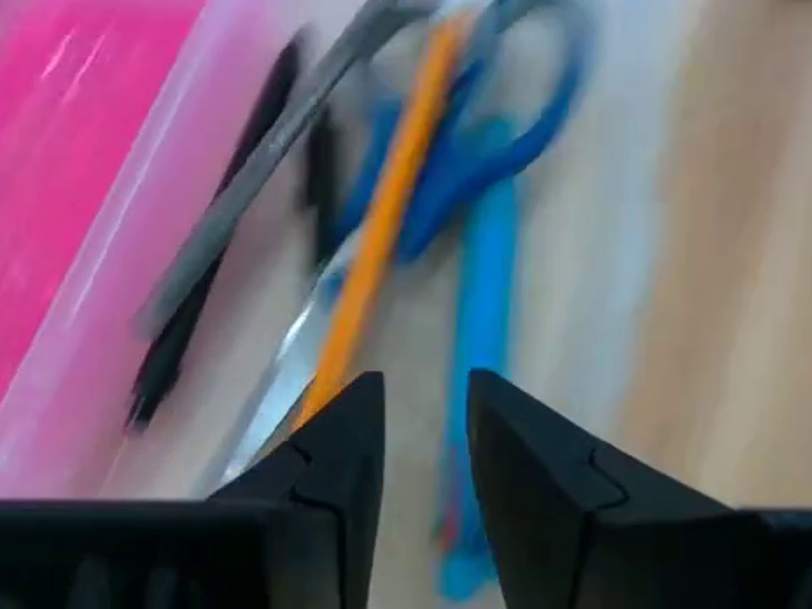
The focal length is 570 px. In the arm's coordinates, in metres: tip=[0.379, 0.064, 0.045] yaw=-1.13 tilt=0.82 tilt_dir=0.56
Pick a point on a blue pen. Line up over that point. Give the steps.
Blue pen: at (480, 345)
Spot straight below the gripper: (437, 445)
Gap right in the picture ≈ 0.012 m
Gap up in the picture ≈ 0.022 m
Picture right, in the arm's axes = (cos(yaw), sin(yaw)) = (cos(-1.13), sin(-1.13)) = (0.427, -0.904)
Picture up, in the arm's axes = (-sin(yaw), cos(yaw)) = (0.904, 0.427)
Move = gap right * picture right + gap up * picture up = 0.012 * (0.427, -0.904) + 0.022 * (0.904, 0.427) = (0.025, -0.001) m
Goal = tip + move = (0.379, 0.064) + (0.025, -0.001) = (0.404, 0.063) m
Distance to move = sqrt(0.025^2 + (-0.001)^2) = 0.025 m
Lined up to begin with (within 0.02 m)? 0.025 >= 0.02, so no
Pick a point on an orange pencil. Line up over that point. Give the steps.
Orange pencil: at (382, 242)
Spot straight below the gripper: (437, 445)
Gap right in the picture ≈ -0.011 m
Gap up in the picture ≈ 0.047 m
Picture right, in the arm's axes = (cos(yaw), sin(yaw)) = (cos(-1.13), sin(-1.13)) = (0.427, -0.904)
Picture up, in the arm's axes = (-sin(yaw), cos(yaw)) = (0.904, 0.427)
Move = gap right * picture right + gap up * picture up = -0.011 * (0.427, -0.904) + 0.047 * (0.904, 0.427) = (0.038, 0.030) m
Goal = tip + move = (0.379, 0.064) + (0.038, 0.030) = (0.417, 0.094) m
Distance to move = sqrt(0.038^2 + 0.030^2) = 0.048 m
Lined up to begin with (within 0.02 m)? 0.048 >= 0.02, so no
